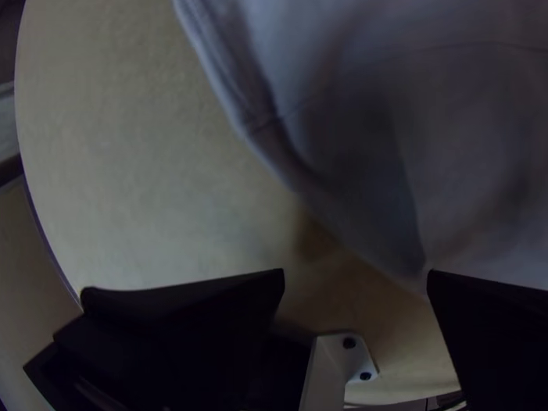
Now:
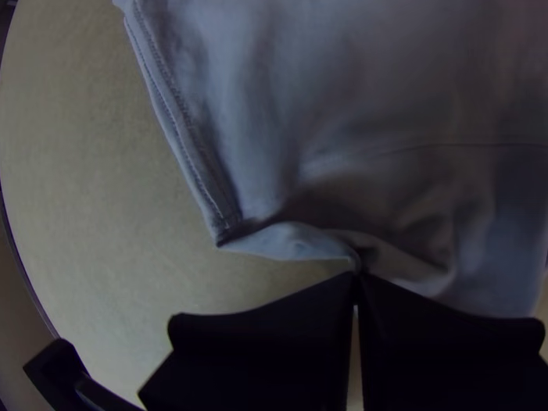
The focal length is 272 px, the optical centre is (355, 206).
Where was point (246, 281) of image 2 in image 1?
[278, 201]
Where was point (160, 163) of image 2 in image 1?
[186, 74]
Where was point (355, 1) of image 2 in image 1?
out of view
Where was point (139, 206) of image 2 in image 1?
[160, 126]
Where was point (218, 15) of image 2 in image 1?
out of view
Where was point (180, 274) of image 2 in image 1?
[201, 199]
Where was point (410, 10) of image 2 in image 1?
out of view
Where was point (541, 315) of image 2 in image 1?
out of view
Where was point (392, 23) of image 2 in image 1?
out of view
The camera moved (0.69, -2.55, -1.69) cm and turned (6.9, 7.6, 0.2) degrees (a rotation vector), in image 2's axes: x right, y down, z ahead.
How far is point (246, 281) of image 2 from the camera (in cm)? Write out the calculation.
Match in image 1: (278, 201)
Lens distortion: too large to triangulate
Depth ≈ 11.9 cm
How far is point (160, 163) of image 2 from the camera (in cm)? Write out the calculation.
Match in image 1: (186, 74)
Lens distortion: too large to triangulate
Depth ≈ 10.1 cm
